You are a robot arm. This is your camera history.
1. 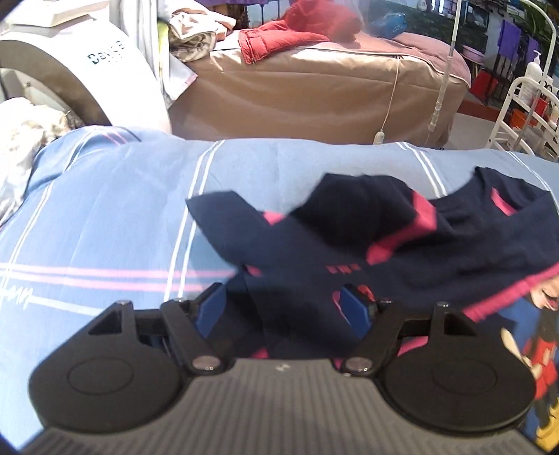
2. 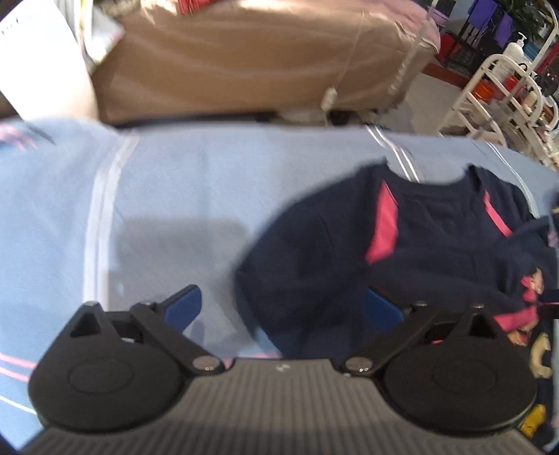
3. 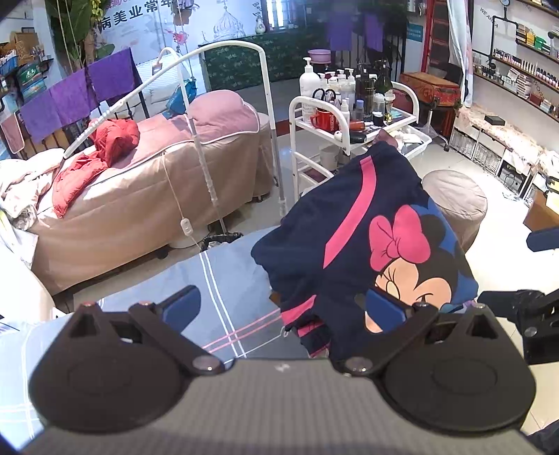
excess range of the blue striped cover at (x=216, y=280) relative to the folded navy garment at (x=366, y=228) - 24.3 centimeters
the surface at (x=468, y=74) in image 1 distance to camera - 82.9 centimeters
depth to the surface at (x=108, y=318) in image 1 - 7.6 centimeters
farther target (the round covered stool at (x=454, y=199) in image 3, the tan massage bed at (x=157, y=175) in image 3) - the tan massage bed
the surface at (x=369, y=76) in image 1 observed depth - 81.6 centimeters
